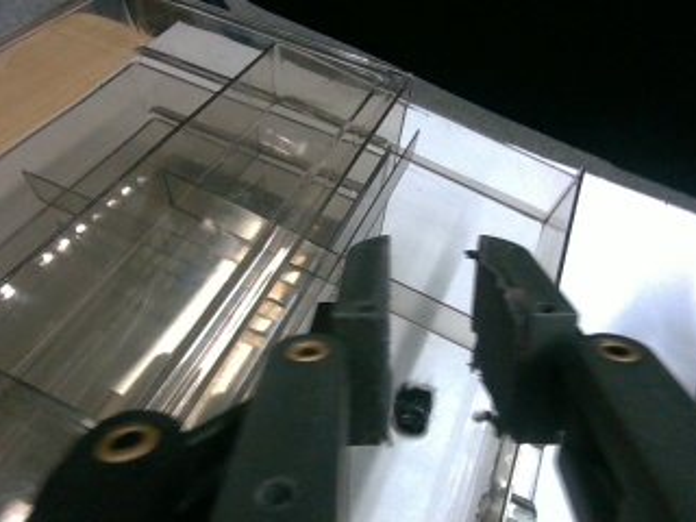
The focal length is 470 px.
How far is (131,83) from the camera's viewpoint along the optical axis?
22.8cm

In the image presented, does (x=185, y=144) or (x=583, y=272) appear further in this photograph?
(x=583, y=272)

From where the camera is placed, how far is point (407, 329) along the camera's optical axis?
0.24 meters

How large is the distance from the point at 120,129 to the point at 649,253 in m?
0.30

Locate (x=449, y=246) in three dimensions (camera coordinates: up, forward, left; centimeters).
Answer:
(0.8, 26.8, -5.8)

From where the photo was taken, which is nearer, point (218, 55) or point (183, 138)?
point (183, 138)

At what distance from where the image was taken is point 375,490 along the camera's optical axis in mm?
192

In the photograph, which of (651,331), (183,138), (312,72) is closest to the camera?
(183,138)

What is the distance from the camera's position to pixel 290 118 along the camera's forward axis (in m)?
0.20

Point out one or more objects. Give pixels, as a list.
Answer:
- organizer (199,251)

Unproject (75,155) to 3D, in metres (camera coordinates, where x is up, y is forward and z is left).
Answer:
(0.046, 0.215, 0.118)

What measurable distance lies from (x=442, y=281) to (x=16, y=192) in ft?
0.64

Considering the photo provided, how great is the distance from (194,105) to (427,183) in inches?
5.58

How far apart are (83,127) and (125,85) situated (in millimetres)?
28

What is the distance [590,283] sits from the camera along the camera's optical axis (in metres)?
0.26

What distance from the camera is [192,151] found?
0.16 metres

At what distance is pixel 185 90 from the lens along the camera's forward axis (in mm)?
223

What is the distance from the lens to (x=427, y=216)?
0.920 feet
